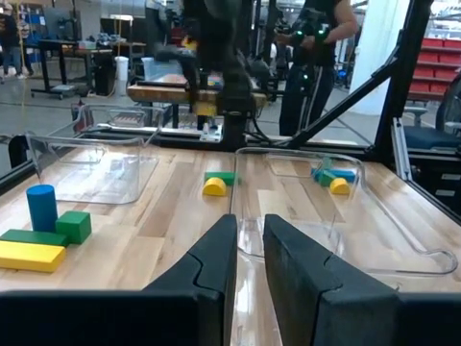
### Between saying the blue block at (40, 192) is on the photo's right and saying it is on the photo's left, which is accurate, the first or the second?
the second

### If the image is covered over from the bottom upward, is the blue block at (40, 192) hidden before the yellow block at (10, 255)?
no

